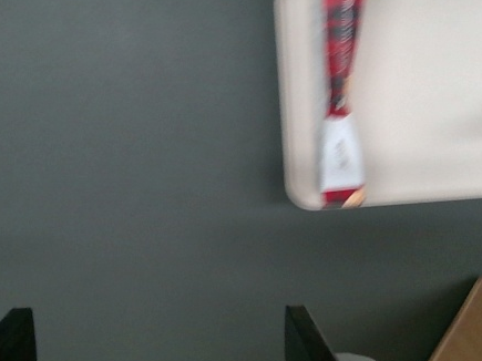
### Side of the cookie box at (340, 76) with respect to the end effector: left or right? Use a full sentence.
For alignment with the cookie box at (340, 76), the direction of travel is right.

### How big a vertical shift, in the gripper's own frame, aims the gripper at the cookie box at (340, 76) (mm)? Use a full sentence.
Measured in the wrist cam image, the cookie box at (340, 76)'s vertical distance from the end effector's aim line is 100 mm up.

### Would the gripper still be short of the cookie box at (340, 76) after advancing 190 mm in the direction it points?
Yes

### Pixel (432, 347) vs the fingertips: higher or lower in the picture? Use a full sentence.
In the picture, pixel (432, 347) appears lower than the fingertips.

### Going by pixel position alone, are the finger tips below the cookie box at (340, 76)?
Yes.

